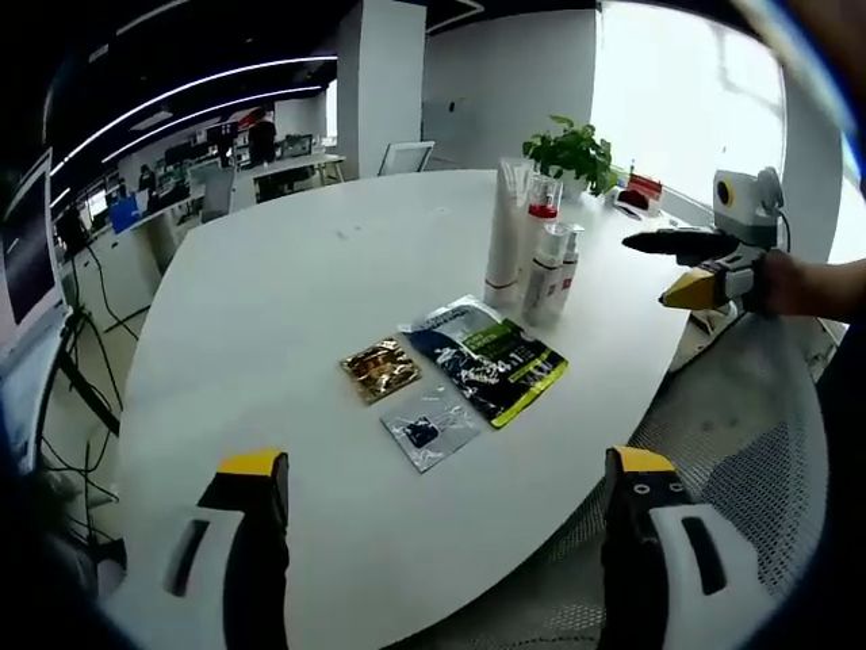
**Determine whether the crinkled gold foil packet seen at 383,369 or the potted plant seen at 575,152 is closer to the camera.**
The crinkled gold foil packet, it seems.

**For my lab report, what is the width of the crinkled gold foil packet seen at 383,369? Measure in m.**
My estimate is 0.060 m.

